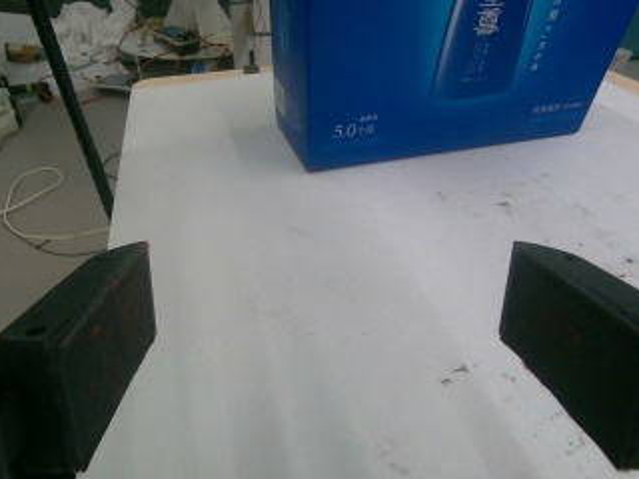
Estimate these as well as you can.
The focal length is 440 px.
* **3D dist the spot at pixel (154, 350) to the spot at pixel (368, 90) (cm):** 25.6
* **the spot at pixel (274, 236)–the box at (446, 68) distance (cm):** 20.1
* **viewer distance to the box at (446, 68) (cm):** 36.7
* **camera depth of the spot at pixel (368, 90) (cm):** 35.9
